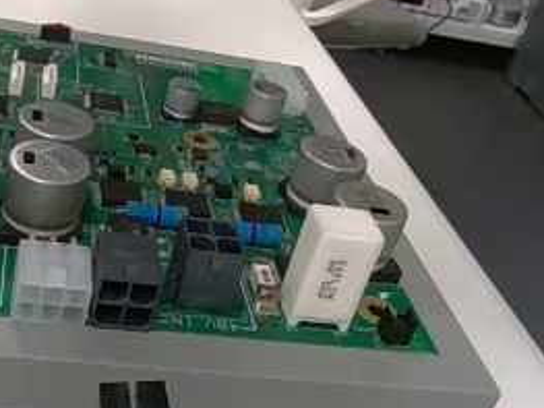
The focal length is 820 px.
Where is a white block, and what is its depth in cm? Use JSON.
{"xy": [331, 264], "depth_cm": 16.5}
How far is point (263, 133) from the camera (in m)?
0.24
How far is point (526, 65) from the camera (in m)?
3.50
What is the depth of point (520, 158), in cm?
290.4
